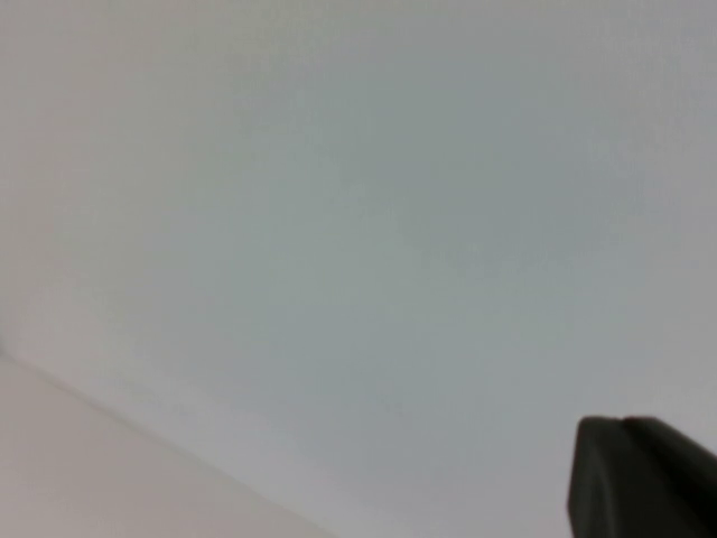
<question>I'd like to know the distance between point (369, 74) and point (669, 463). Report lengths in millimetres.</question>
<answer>About 390 mm apart.</answer>
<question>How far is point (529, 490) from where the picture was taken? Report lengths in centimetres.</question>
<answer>Close to 60.0 cm.</answer>
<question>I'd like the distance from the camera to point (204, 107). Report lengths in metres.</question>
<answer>Roughly 0.512 m.</answer>
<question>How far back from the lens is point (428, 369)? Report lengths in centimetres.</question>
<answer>Point (428, 369) sits about 57.1 cm away.</answer>
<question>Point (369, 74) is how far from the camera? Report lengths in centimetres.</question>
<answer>Looks like 44.9 cm.</answer>
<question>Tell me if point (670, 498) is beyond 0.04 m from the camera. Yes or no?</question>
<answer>yes</answer>
